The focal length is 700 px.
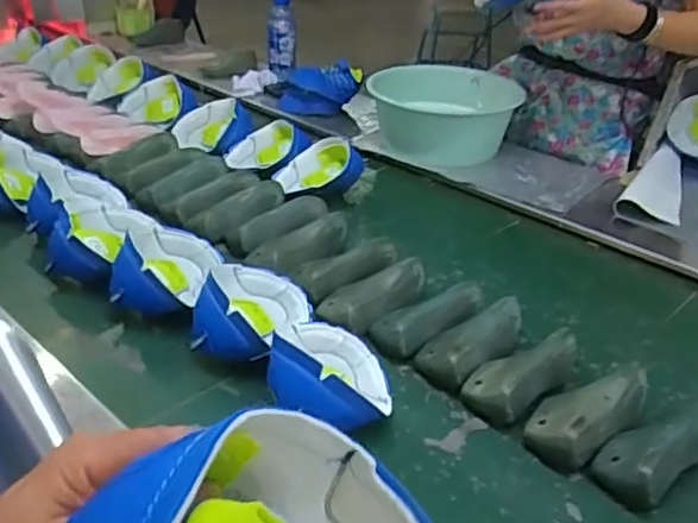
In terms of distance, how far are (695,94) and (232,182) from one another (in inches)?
39.16

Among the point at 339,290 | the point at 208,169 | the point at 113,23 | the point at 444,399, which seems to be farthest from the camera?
the point at 113,23

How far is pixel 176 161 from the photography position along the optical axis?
127.8cm

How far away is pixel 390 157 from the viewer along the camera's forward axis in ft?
4.839

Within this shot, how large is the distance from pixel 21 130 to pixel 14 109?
0.113m

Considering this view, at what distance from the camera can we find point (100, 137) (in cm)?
134.9

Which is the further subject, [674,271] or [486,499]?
[674,271]

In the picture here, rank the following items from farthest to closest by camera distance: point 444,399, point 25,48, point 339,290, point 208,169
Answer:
1. point 25,48
2. point 208,169
3. point 339,290
4. point 444,399

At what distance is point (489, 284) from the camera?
1.060 metres

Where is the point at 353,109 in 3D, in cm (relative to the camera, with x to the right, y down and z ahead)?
(1.1, -35.2, 162.9)

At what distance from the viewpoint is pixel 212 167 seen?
1.270 m

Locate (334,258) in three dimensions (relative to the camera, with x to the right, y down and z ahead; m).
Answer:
(-0.020, -0.004, 1.004)

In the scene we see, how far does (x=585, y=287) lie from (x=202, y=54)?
1423 millimetres

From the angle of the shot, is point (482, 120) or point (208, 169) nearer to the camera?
point (208, 169)

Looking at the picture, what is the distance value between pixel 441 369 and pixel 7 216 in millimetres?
758

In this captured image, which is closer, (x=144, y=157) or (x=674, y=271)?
(x=674, y=271)

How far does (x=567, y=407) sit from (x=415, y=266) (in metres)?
0.315

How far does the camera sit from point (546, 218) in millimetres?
1238

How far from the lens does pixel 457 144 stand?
144.0 centimetres

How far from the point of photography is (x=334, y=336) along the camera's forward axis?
2.801 feet

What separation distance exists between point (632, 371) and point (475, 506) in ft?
0.813

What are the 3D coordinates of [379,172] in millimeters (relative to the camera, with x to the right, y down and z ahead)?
(62, -178, 1408)

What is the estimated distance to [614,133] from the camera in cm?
142.6
